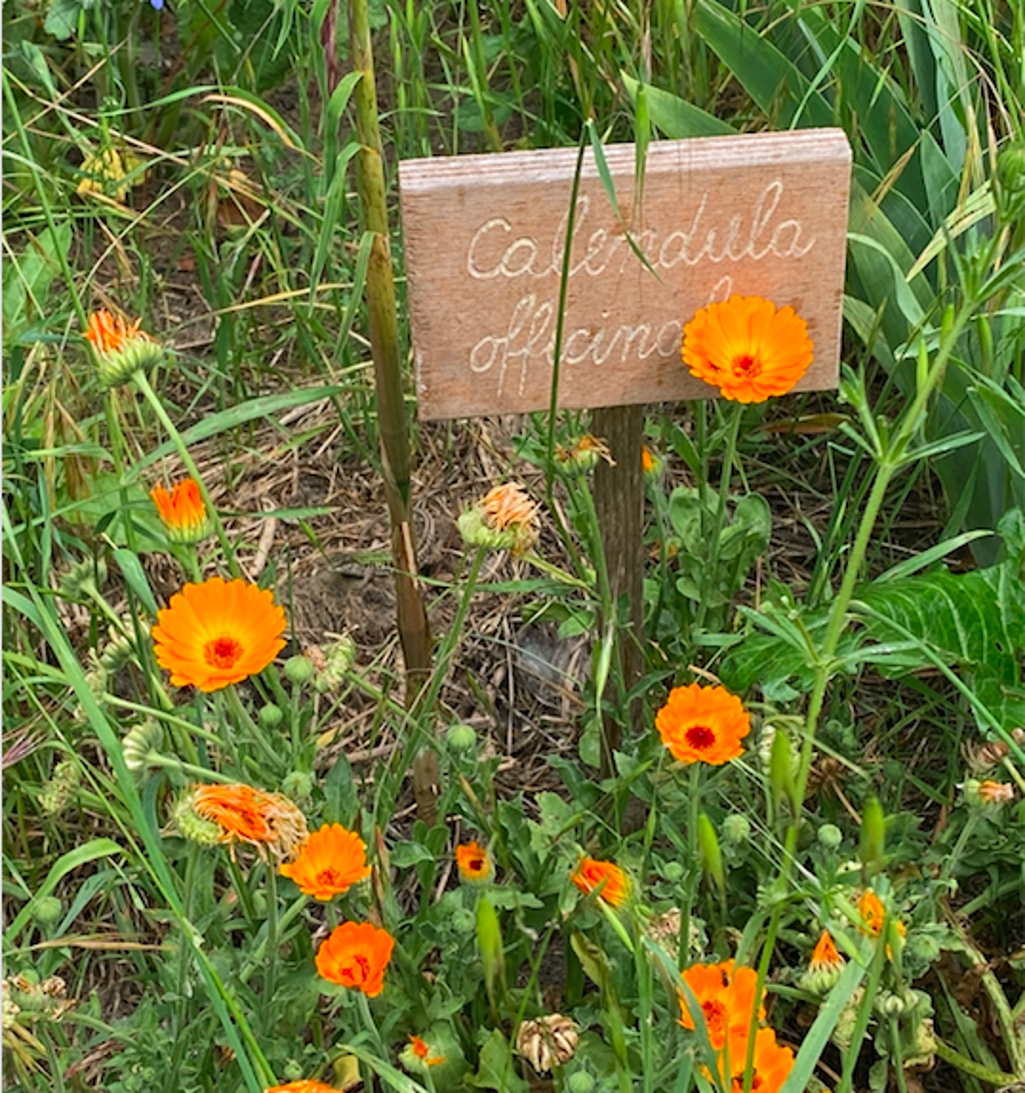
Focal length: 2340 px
Relative to the camera, the wooden stake at [622, 547] sits at a depth of 108 centimeters.
Relative to the camera, the orange calendula flower at [218, 633] sits at a depth of 93 centimeters.
Relative to the camera, point [686, 282] sits at a depth of 99 centimeters.
Relative to the camera, point [738, 231] sits at a depth of 98 centimeters.
Relative to the camera, point [439, 522] sits at a depth of 132 centimeters.
Relative to the camera, point [206, 244] sits at a depth of 142 centimeters.
The direct distance between the wooden stake at [622, 547] and point [206, 244] works out to 45 centimeters.
